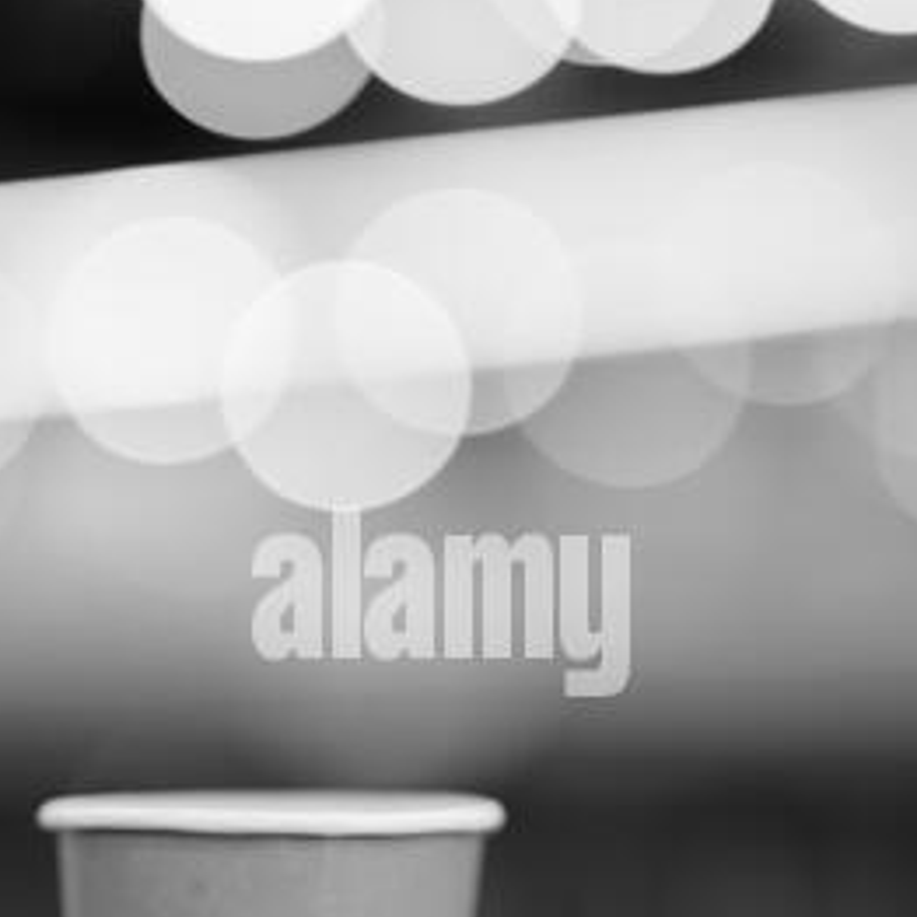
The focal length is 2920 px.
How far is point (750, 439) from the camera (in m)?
0.715
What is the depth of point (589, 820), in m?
0.699
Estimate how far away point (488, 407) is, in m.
0.716
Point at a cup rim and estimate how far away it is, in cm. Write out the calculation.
Position in the image: (274, 813)
Opposite edges: (36, 813), (505, 813)
Size in the image = 505 - 36 = 469 px
Real size ≈ 8.0 cm
Depth = focal length * real size / size in the image = 2920 * 8.0 / 469 = 49.8 cm
